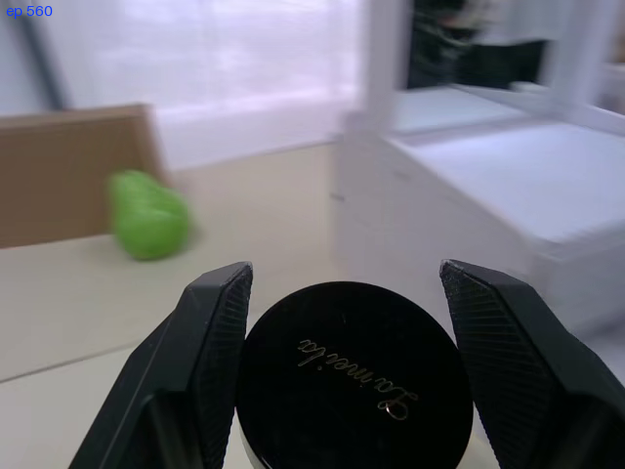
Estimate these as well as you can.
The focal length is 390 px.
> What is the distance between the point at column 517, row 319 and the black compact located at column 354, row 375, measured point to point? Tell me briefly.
Roughly 0.033 meters.
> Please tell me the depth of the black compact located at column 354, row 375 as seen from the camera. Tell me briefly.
About 0.078 meters from the camera.
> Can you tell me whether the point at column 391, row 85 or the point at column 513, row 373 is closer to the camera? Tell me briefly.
The point at column 513, row 373.
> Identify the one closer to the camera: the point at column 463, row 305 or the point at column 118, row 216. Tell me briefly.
The point at column 463, row 305 is closest.
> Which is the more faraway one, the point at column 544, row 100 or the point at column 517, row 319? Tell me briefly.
The point at column 544, row 100 is more distant.
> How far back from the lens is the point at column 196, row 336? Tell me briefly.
0.062 meters or so.
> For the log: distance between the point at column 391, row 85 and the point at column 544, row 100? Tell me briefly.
Roughly 0.129 meters in a straight line.
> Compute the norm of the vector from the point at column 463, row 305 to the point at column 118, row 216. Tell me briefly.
Somewhere around 0.366 meters.
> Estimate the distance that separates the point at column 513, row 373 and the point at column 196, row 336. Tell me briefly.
About 0.053 meters.
